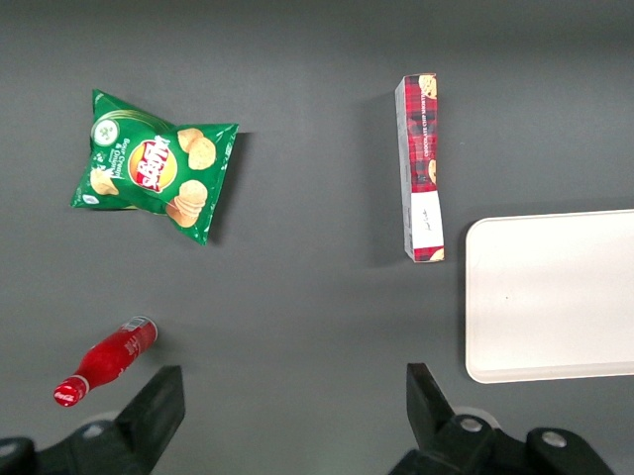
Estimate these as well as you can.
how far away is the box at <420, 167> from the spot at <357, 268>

about 18.8 cm

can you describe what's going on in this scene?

a green bag of lay's chips, a red bottle lying on its side and a narrow cookie box are spread out on a plain grey surface. a pale, empty-looking tray sits at the right edge, partly cut off. two black gripper fingers reach in from the bottom and aren't holding anything.

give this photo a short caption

snacks, a bottle and a tray

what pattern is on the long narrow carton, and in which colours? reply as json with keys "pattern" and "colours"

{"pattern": "plaid", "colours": ["red", "black"]}

